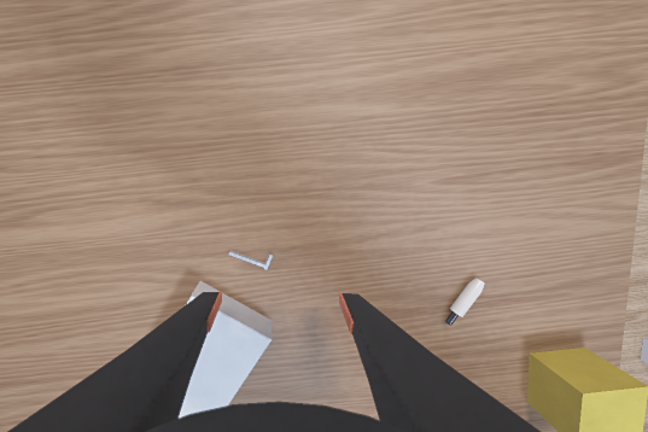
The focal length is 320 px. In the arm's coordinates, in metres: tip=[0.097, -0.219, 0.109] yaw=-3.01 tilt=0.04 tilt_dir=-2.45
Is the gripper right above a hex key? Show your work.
Hex key: pixel (252, 260)
Where the gripper would land: (276, 239)
Error right in the picture ≈ -0.018 m
Error up in the picture ≈ -0.015 m
Picture right, in the arm's axes = (cos(yaw), sin(yaw)) = (cos(-3.01), sin(-3.01)) = (-0.991, -0.131)
Picture up, in the arm's axes = (-sin(yaw), cos(yaw)) = (0.131, -0.991)
Move = error right · picture right + error up · picture up = -0.018 · (-0.991, -0.131) + (-0.015) · (0.131, -0.991) = (0.016, 0.017) m
Target = tip + move = (0.097, -0.219) + (0.016, 0.017) = (0.113, -0.202) m
Distance to move = √(0.016² + 0.017²) = 0.023 m
Lined up (within 0.02 m)? 0.023 ≥ 0.02, so no
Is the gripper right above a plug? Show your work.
Plug: pixel (465, 299)
Where the gripper would land: (276, 239)
Error right in the picture ≈ 0.146 m
Error up in the picture ≈ -0.045 m
Picture right, in the arm's axes = (cos(yaw), sin(yaw)) = (cos(-3.01), sin(-3.01)) = (-0.991, -0.131)
Picture up, in the arm's axes = (-sin(yaw), cos(yaw)) = (0.131, -0.991)
Move = error right · picture right + error up · picture up = 0.146 · (-0.991, -0.131) + (-0.045) · (0.131, -0.991) = (-0.151, 0.025) m
Target = tip + move = (0.097, -0.219) + (-0.151, 0.025) = (-0.054, -0.194) m
Distance to move = √((-0.151)² + 0.025²) = 0.153 m
Lined up (within 0.02 m)? 0.153 ≥ 0.02, so no
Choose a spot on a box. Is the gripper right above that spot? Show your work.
Box: pixel (226, 354)
Where the gripper would land: (276, 239)
Error right in the picture ≈ -0.035 m
Error up in the picture ≈ -0.077 m
Picture right, in the arm's axes = (cos(yaw), sin(yaw)) = (cos(-3.01), sin(-3.01)) = (-0.991, -0.131)
Picture up, in the arm's axes = (-sin(yaw), cos(yaw)) = (0.131, -0.991)
Move = error right · picture right + error up · picture up = -0.035 · (-0.991, -0.131) + (-0.077) · (0.131, -0.991) = (0.025, 0.081) m
Target = tip + move = (0.097, -0.219) + (0.025, 0.081) = (0.122, -0.138) m
Distance to move = √(0.025² + 0.081²) = 0.085 m
Lined up (within 0.02 m)? 0.085 ≥ 0.02, so no
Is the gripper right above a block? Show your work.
Block: pixel (585, 393)
Where the gripper would land: (276, 239)
Error right in the picture ≈ 0.216 m
Error up in the picture ≈ -0.097 m
Picture right, in the arm's axes = (cos(yaw), sin(yaw)) = (cos(-3.01), sin(-3.01)) = (-0.991, -0.131)
Picture up, in the arm's axes = (-sin(yaw), cos(yaw)) = (0.131, -0.991)
Move = error right · picture right + error up · picture up = 0.216 · (-0.991, -0.131) + (-0.097) · (0.131, -0.991) = (-0.227, 0.068) m
Target = tip + move = (0.097, -0.219) + (-0.227, 0.068) = (-0.130, -0.151) m
Distance to move = √((-0.227)² + 0.068²) = 0.237 m
Lined up (within 0.02 m)? 0.237 ≥ 0.02, so no
